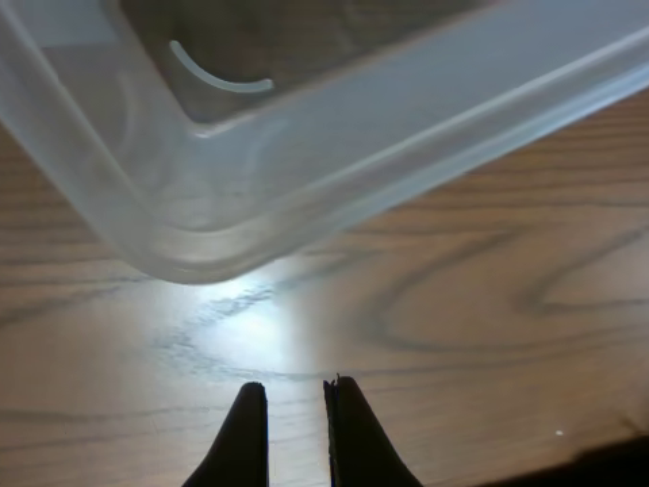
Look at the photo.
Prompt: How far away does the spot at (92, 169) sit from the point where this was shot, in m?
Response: 0.162 m.

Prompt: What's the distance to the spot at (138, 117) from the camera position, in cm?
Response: 16.1 cm.

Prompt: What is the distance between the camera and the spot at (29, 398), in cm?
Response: 20.0 cm.

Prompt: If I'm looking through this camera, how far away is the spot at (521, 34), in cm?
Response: 18.6 cm.

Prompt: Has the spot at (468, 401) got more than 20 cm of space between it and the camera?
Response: Yep.

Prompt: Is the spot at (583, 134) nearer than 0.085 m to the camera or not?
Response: Nope.

